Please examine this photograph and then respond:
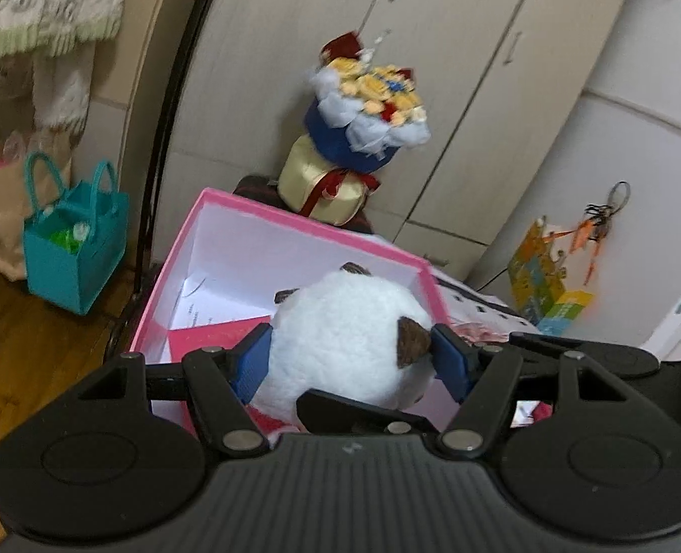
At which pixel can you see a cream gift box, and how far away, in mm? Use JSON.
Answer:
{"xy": [321, 185], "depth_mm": 752}

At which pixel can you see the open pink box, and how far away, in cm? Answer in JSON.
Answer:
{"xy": [295, 231], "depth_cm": 30.2}

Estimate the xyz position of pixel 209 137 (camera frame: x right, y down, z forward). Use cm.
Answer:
(-33.1, -34.4, 85.5)

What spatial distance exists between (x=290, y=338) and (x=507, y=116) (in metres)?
1.04

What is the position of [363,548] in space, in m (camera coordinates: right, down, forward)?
(0.003, 0.036, 0.040)

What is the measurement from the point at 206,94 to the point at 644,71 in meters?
1.21

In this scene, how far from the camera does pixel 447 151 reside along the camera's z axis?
97.8 cm

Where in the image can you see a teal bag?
(75,246)

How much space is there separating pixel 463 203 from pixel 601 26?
76.6 centimetres

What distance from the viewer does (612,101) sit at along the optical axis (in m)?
0.80

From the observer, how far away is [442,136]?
944 millimetres

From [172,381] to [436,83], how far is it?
96.1 centimetres

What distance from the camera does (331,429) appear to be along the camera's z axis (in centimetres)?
12.9

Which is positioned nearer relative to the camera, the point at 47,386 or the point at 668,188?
the point at 668,188

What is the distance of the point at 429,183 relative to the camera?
3.397 ft

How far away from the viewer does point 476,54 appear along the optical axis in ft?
2.63

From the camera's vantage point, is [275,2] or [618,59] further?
[618,59]

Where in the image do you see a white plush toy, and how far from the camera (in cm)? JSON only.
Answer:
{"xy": [346, 336], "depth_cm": 14.1}

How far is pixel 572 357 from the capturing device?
93 millimetres

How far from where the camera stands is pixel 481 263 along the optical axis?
130.0cm

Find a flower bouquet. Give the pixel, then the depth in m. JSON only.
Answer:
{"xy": [372, 104], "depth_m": 0.616}

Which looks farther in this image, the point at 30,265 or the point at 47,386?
the point at 47,386
